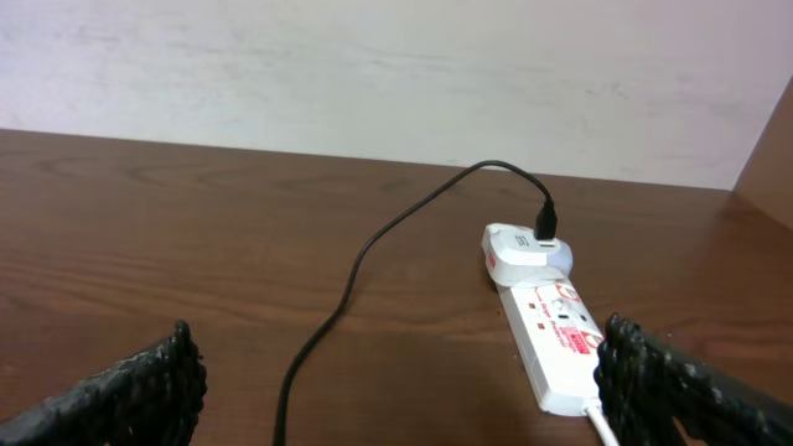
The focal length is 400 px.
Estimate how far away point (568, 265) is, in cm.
34.8
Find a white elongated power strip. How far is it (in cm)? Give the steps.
Pixel: (529, 262)
Edge pixels: (516, 226), (586, 415)
Size in the image = √((586 − 516)² + (415 − 226)²) = 202 px
True size ≈ 15.9 cm
Depth = focal length × true size / size in the image = 400 × 15.9 / 202 = 31.5 cm
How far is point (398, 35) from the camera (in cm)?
53.7
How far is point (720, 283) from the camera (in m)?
0.42
